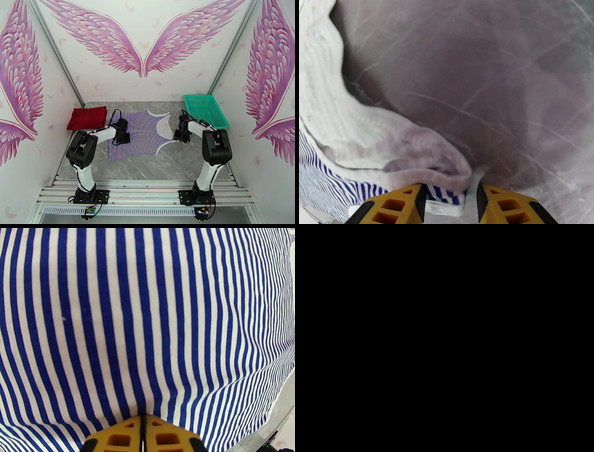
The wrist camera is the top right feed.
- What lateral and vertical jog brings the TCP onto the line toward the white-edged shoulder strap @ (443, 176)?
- left: 0.007 meters and up: 0.012 meters
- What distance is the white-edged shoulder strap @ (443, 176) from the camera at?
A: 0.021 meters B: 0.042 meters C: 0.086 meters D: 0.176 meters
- C
